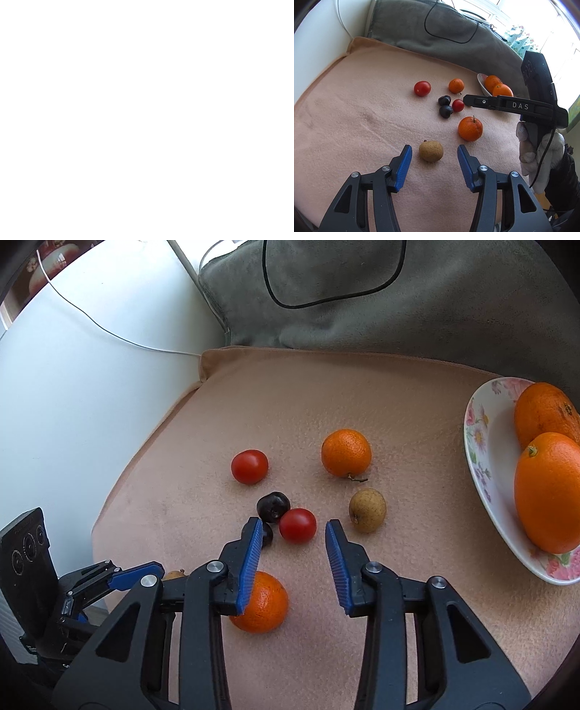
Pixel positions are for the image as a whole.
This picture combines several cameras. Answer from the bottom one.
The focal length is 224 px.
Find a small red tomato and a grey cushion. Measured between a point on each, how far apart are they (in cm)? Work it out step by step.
Small red tomato: pixel (298, 525), depth ≈ 14.2 cm
Grey cushion: pixel (325, 312), depth ≈ 21.5 cm
Offset across the image ≈ 22.5 cm
Depth offset = 21.5 − 14.2 = 7.3 cm
Distance = √(offset across the image² + depth offset²) = √(22.5² + 7.3²) = 23.7 cm
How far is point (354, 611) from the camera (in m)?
0.06
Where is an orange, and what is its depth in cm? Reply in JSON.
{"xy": [262, 603], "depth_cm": 10.6}
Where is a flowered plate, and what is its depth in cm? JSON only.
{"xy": [482, 456], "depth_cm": 11.0}
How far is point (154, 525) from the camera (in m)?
0.22
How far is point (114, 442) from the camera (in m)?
0.29
